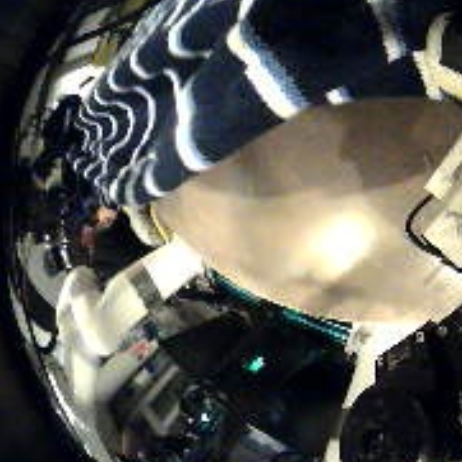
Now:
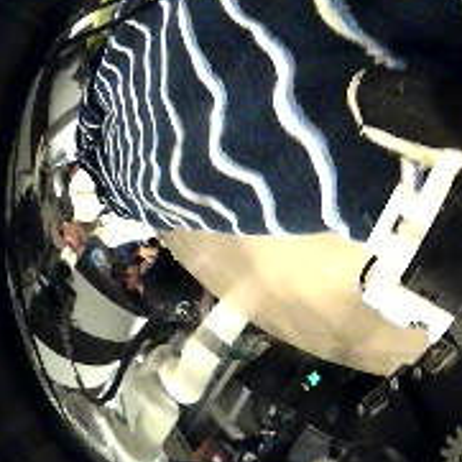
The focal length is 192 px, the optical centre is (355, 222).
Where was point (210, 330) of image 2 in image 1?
[145, 269]
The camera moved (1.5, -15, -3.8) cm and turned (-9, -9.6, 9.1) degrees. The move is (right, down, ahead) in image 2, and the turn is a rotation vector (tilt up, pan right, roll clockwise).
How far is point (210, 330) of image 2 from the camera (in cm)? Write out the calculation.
Same point in image 1: (145, 269)
Lens distortion: too large to triangulate
Estimated depth ≈ 34.4 cm
